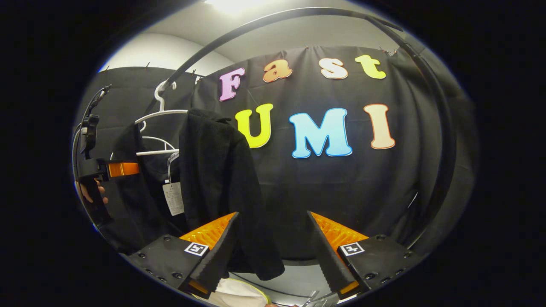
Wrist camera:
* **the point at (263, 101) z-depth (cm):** 83.1
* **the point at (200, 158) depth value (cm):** 24.4
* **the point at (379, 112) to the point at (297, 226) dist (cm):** 93.7
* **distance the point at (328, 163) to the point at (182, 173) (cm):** 66.9
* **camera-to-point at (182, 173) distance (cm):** 23.0
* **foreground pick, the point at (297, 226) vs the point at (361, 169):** point at (361, 169)
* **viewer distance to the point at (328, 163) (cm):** 69.3
